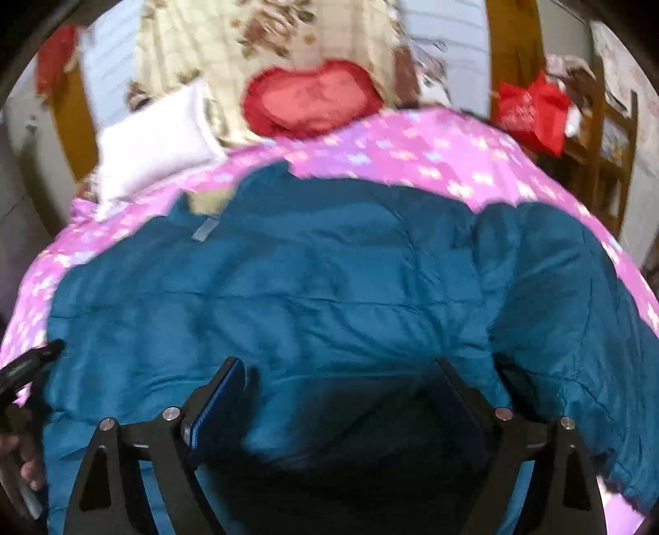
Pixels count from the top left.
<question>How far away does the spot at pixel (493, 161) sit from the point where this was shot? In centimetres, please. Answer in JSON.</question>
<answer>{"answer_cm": 32.5}</answer>
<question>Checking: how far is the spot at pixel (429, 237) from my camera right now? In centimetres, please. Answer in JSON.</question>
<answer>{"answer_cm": 17.4}</answer>
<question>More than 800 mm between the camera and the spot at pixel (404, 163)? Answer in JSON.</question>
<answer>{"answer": false}</answer>
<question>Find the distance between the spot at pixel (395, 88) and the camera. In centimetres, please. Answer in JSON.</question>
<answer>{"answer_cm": 58.4}</answer>
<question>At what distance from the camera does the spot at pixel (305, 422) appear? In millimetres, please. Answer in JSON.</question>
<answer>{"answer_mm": 103}</answer>
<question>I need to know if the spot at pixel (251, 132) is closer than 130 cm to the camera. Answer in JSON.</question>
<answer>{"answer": true}</answer>
